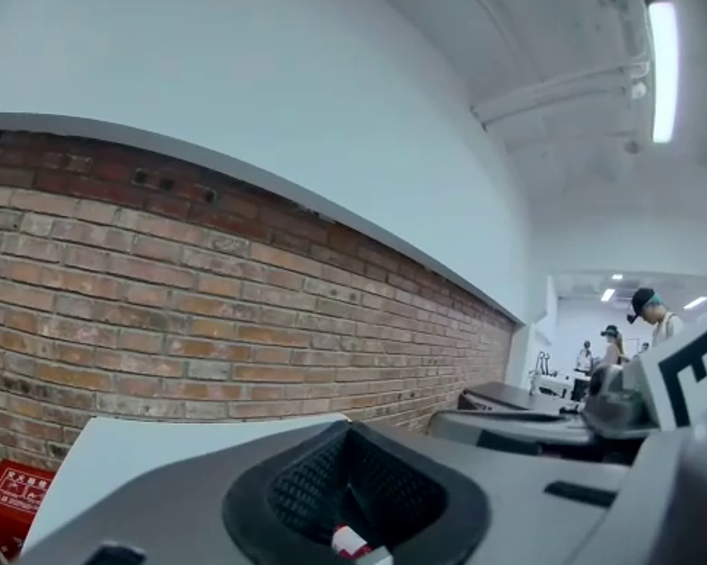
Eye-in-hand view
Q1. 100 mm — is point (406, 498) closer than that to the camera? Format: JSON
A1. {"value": true}

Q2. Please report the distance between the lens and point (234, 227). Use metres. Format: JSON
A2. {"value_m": 0.566}

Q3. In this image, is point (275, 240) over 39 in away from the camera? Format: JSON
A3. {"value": false}

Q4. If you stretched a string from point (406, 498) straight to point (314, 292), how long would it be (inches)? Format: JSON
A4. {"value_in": 26.6}

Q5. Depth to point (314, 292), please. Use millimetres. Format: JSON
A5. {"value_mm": 713}

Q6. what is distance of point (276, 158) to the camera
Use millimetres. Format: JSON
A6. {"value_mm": 506}

